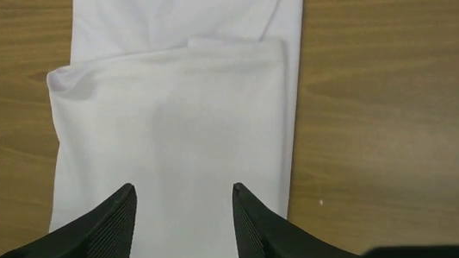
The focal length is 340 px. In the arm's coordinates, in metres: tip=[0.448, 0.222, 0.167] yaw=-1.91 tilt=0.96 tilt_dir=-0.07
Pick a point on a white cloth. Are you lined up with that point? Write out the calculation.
White cloth: pixel (181, 123)
Spot straight below the gripper: (252, 175)
Gap right in the picture ≈ -0.064 m
Gap up in the picture ≈ 0.047 m
Picture right, in the arm's axes = (cos(yaw), sin(yaw)) = (cos(-1.91), sin(-1.91)) = (-0.333, -0.943)
Picture up, in the arm's axes = (-sin(yaw), cos(yaw)) = (0.943, -0.333)
Move = gap right × picture right + gap up × picture up = -0.064 × (-0.333, -0.943) + 0.047 × (0.943, -0.333) = (0.066, 0.045) m
Goal = tip + move = (0.448, 0.222) + (0.066, 0.045) = (0.514, 0.267) m
Distance to move = √(0.066² + 0.045²) = 0.080 m
Lined up (within 0.02 m)? 0.080 ≥ 0.02, so no
